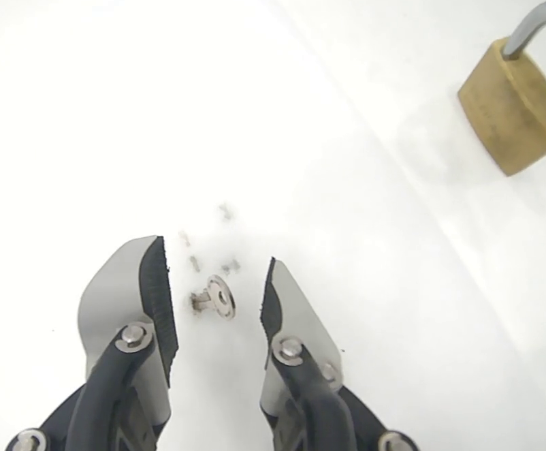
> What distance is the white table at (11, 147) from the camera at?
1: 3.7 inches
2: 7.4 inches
2
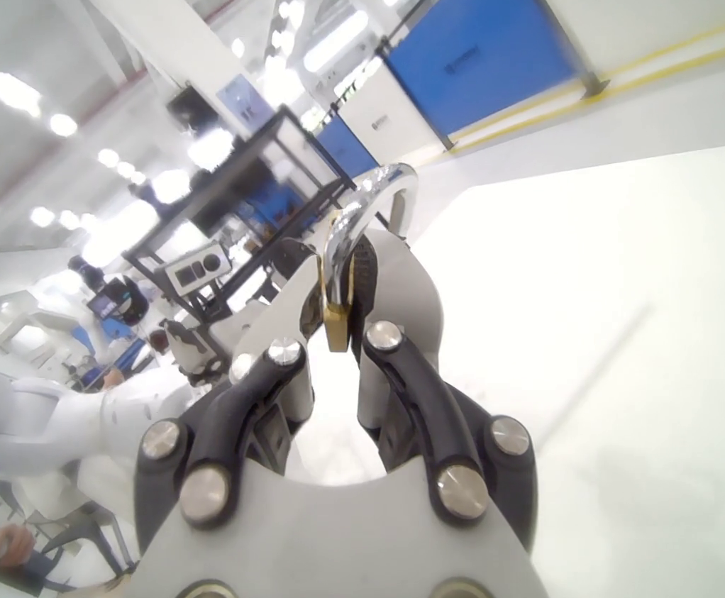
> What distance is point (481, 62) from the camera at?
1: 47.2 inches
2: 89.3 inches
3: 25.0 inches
2
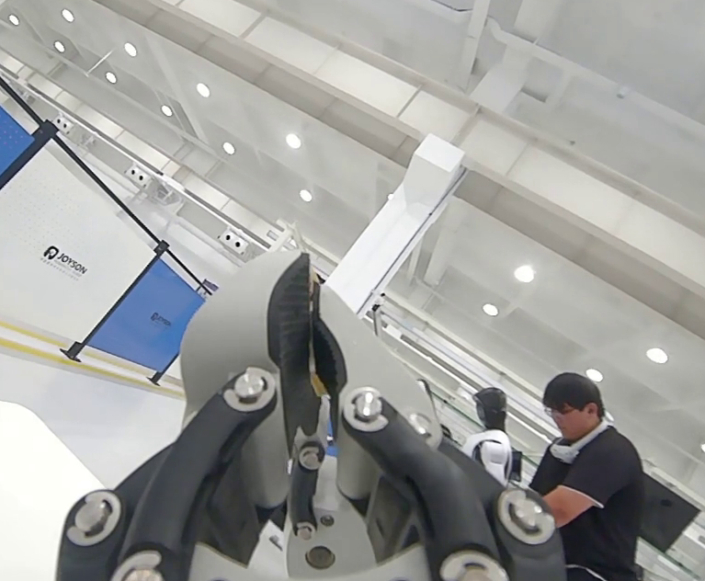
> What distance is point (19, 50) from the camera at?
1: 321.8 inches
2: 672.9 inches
1
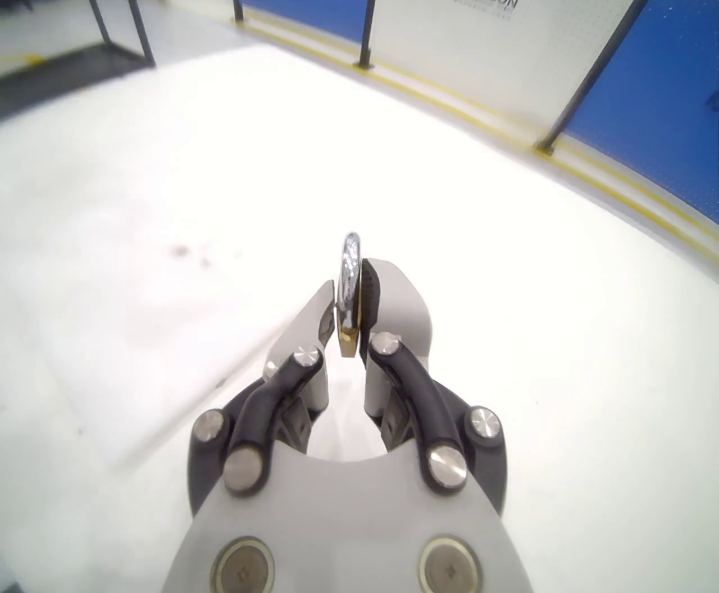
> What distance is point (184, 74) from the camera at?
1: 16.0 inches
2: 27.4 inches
1
